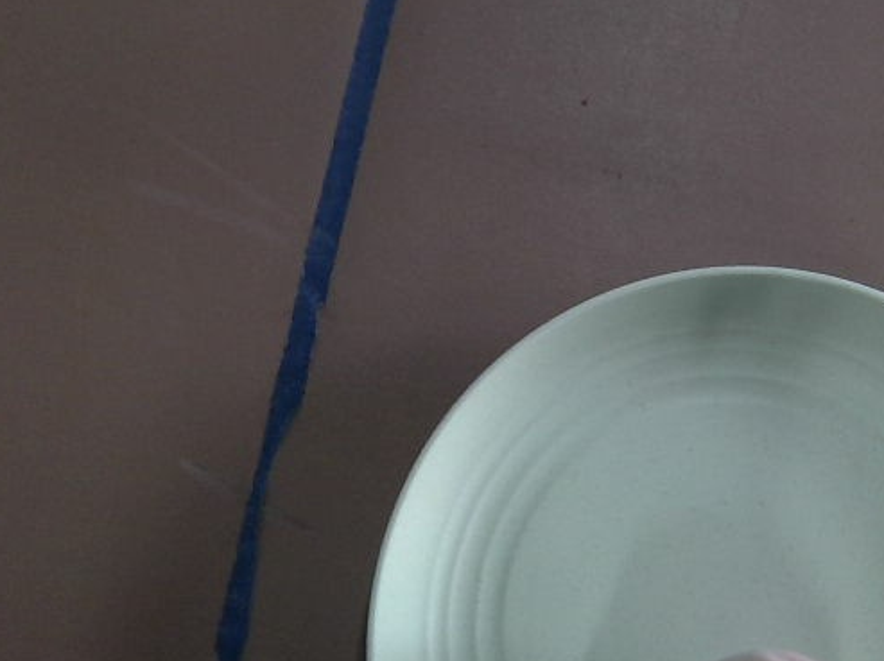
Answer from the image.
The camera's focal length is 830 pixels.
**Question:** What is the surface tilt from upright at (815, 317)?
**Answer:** 56°

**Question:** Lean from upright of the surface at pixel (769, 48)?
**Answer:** 90°

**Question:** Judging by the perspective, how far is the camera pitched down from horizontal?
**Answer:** 81°

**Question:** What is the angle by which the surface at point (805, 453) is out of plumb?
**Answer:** 86°

